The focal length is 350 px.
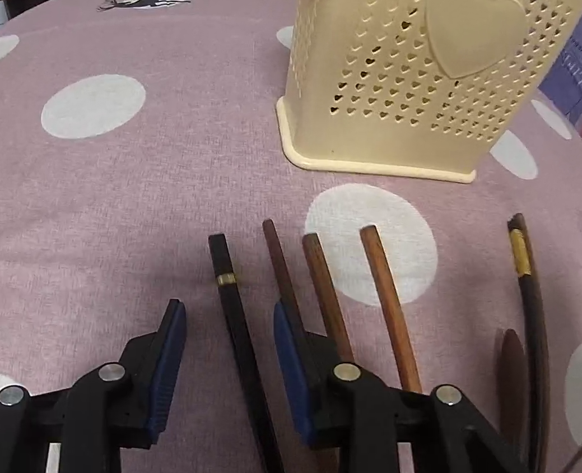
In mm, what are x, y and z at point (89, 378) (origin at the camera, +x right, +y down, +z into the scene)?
(-48, 36, 69)

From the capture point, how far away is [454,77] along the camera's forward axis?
5.26 inches

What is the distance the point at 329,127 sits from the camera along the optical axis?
16.0cm

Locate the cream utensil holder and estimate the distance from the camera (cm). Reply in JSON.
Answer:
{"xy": [426, 69], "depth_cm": 13.1}

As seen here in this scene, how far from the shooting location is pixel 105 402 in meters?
0.06

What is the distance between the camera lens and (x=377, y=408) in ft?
0.23

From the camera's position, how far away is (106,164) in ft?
0.51

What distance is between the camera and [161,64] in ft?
0.69

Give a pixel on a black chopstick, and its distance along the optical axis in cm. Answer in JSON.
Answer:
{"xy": [238, 327], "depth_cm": 12.6}

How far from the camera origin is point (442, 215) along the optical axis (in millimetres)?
183

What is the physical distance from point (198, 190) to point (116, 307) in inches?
2.65

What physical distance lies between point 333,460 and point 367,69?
15.4 cm

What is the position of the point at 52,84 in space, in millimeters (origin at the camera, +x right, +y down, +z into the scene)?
(-165, -109, 183)

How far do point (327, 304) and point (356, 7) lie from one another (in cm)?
11.5

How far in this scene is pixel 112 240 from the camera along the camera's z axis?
135mm

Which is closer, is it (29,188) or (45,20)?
(29,188)

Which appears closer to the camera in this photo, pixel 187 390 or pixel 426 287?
pixel 187 390

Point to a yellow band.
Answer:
(520, 253)

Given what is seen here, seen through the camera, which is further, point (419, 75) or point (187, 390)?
point (419, 75)

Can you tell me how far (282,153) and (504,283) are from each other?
14.7 centimetres
